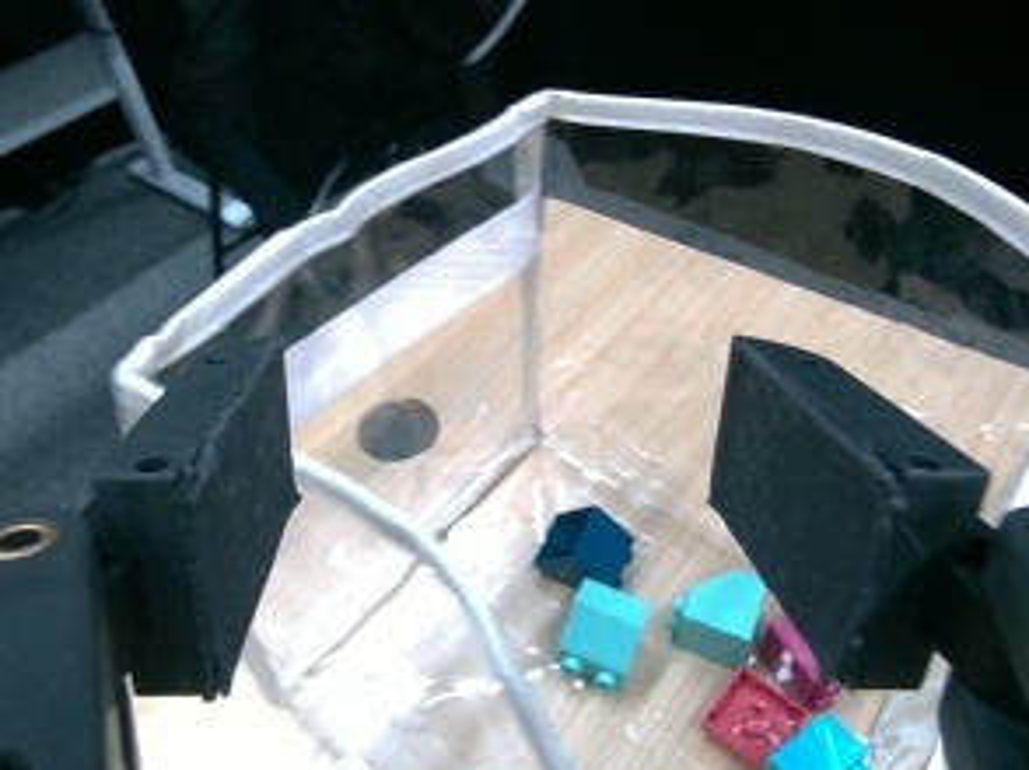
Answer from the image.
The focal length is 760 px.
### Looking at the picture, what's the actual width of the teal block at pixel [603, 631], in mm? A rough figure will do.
roughly 30mm

